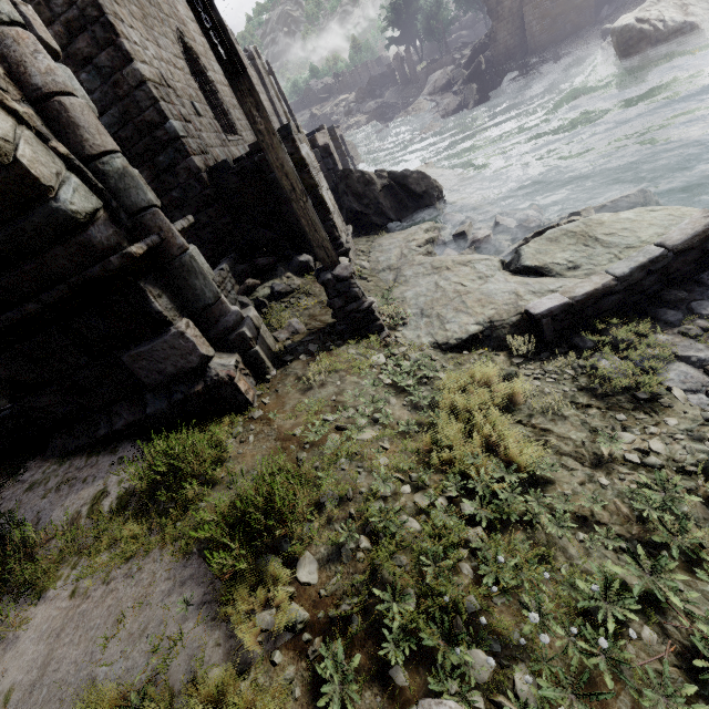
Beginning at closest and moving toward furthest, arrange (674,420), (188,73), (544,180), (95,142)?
(674,420) < (95,142) < (188,73) < (544,180)

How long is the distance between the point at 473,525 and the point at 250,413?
119 inches

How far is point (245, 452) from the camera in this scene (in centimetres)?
425

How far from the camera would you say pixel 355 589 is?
9.20ft

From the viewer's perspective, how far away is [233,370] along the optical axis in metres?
4.69

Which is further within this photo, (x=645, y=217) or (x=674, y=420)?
(x=645, y=217)

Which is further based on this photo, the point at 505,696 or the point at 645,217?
the point at 645,217

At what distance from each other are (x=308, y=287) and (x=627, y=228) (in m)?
6.24

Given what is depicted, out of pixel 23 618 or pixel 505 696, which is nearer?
pixel 505 696

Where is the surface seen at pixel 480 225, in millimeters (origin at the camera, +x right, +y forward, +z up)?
(3755, 10586, 3854)

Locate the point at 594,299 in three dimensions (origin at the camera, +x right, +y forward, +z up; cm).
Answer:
(342, 505, 78)

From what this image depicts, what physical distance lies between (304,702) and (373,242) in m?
11.3

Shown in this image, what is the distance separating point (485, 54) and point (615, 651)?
5261cm

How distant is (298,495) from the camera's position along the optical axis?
334 cm

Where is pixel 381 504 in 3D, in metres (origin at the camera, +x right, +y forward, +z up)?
(0.25, 3.21, -1.36)

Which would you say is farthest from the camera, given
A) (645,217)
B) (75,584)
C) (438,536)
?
(645,217)

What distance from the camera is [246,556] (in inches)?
122

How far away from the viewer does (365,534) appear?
3.14 m

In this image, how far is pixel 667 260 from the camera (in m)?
4.86

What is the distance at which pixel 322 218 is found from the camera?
29.2ft

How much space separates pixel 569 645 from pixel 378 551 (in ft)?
4.40

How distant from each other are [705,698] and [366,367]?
4.16 metres

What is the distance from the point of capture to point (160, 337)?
4.41 m
